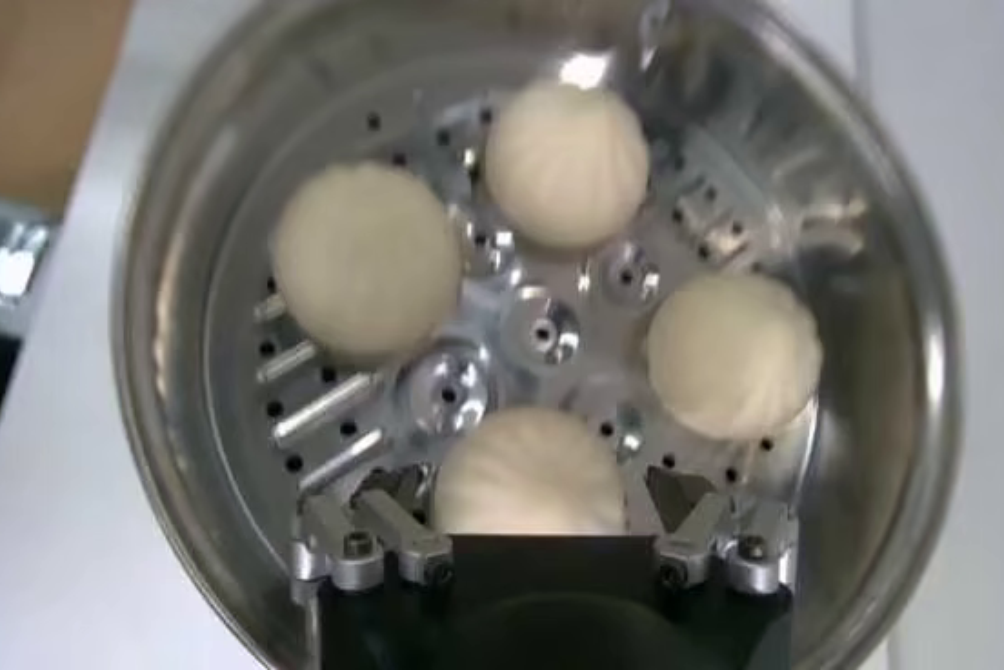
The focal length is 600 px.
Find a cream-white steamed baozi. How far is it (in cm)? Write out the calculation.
Pixel: (566, 157)
Opposite edges: (567, 84), (567, 248)
Apparent span = 248 - 84 = 164 px
Physical span ≈ 6.9 cm
Depth = focal length * physical span / apparent span = 600 * 6.9 / 164 = 25.2 cm
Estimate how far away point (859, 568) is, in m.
0.20
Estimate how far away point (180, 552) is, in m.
0.16
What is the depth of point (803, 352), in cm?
23.8
